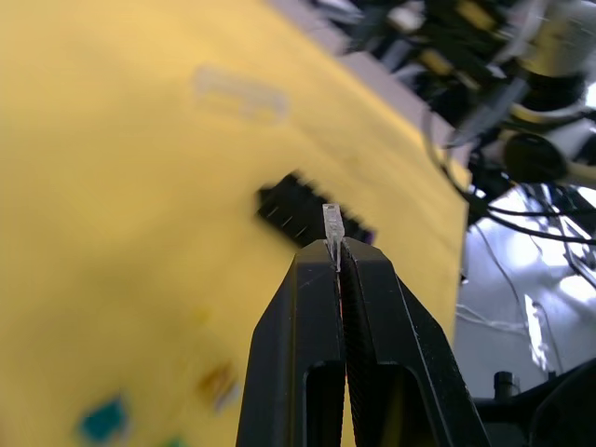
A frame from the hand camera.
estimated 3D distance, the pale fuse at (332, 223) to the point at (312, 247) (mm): 13
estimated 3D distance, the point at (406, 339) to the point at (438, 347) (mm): 6
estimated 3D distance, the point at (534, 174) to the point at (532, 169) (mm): 7
